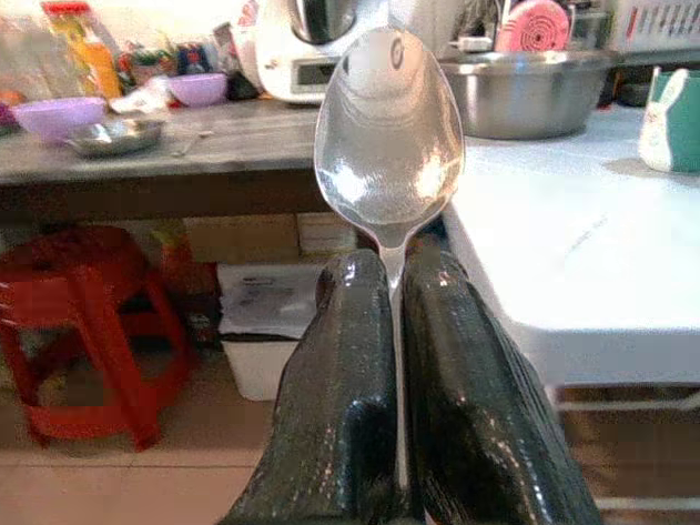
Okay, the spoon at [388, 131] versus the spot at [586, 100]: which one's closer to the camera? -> spoon at [388, 131]
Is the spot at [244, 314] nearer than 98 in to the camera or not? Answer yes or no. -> Yes
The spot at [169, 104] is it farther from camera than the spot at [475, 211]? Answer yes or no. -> Yes
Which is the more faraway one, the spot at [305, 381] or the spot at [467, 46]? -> spot at [467, 46]
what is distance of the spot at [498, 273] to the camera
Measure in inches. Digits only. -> 12.1
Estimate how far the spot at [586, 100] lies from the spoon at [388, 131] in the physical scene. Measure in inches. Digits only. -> 24.9
